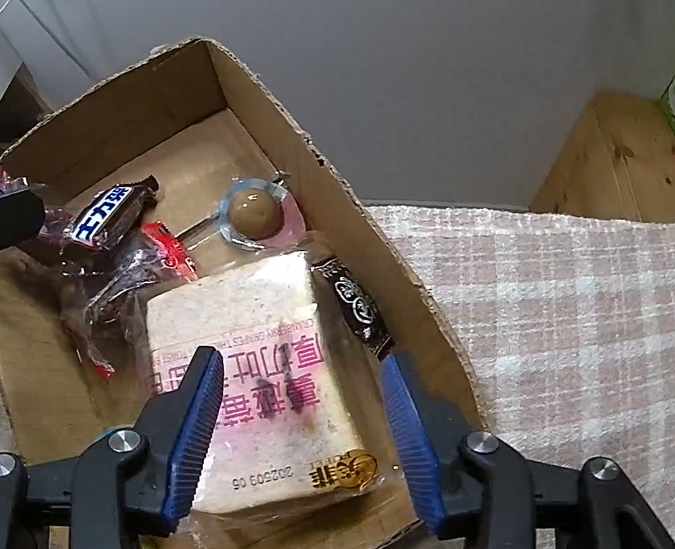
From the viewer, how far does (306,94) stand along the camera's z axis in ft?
2.114

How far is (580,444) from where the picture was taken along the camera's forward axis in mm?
182

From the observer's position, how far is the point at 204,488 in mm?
148

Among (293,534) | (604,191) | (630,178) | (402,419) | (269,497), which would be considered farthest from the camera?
(604,191)

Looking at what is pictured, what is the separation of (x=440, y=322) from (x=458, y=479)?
0.077 metres

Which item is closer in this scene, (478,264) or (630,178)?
(478,264)

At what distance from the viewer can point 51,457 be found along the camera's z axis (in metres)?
0.146

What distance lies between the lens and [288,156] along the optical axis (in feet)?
0.680

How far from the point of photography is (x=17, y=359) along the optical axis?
161mm

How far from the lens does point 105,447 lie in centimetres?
7.1

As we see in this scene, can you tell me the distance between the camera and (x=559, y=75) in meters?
0.554

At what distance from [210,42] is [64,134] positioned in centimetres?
10.6

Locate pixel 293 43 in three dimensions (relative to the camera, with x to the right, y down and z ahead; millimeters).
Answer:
(-57, -328, 545)

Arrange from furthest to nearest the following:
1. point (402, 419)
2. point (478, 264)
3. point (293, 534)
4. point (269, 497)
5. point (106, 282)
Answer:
point (478, 264) → point (106, 282) → point (293, 534) → point (269, 497) → point (402, 419)

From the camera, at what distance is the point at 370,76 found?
60.0 centimetres

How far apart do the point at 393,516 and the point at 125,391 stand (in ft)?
0.489

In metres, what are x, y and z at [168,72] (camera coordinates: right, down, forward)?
(-0.099, -0.120, 0.221)

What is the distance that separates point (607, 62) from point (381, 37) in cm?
36.2

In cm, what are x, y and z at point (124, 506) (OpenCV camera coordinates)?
(-3.6, 4.2, 6.1)

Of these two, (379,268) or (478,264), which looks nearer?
(379,268)

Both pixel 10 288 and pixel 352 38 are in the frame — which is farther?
pixel 352 38

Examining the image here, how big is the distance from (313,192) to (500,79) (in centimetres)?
53.2

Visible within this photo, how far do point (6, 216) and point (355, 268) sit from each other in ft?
0.485
